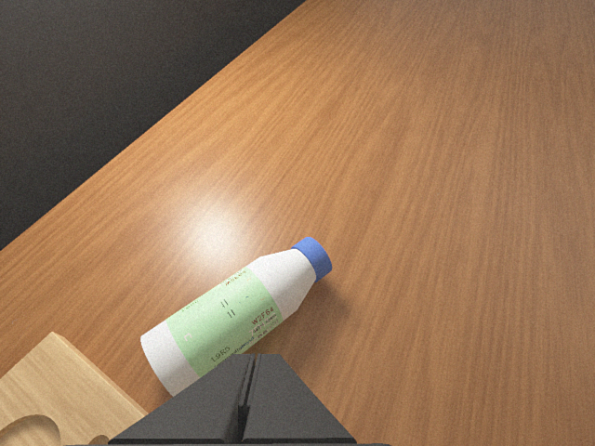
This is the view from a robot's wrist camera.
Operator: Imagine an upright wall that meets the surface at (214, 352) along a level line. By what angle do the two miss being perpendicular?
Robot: 51 deg
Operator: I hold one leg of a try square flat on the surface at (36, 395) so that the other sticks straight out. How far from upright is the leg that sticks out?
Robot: 0 deg
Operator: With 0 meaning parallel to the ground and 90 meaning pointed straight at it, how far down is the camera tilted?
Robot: 54 deg
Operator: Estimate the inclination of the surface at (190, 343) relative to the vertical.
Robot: 72 deg
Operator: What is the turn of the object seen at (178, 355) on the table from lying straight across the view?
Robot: 39 deg
